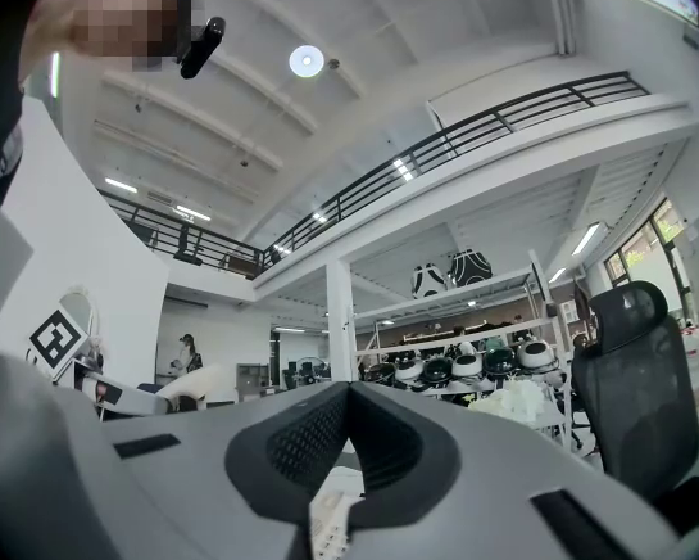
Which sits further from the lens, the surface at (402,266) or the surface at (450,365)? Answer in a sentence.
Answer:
As for the surface at (450,365) and the surface at (402,266), the farther away is the surface at (402,266).
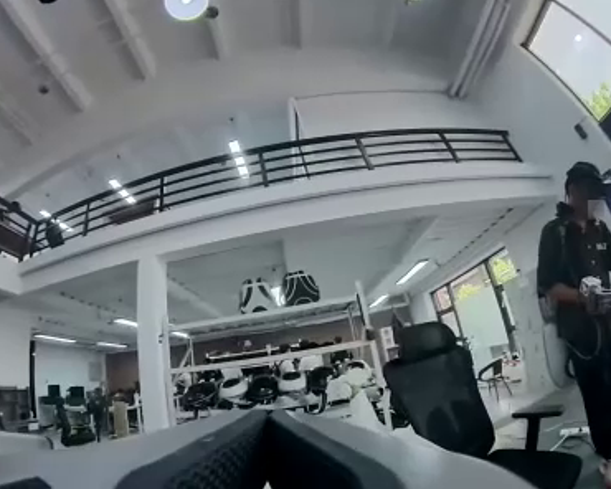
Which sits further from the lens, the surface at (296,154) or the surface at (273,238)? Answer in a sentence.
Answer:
As for the surface at (273,238) and the surface at (296,154), the farther away is the surface at (296,154).
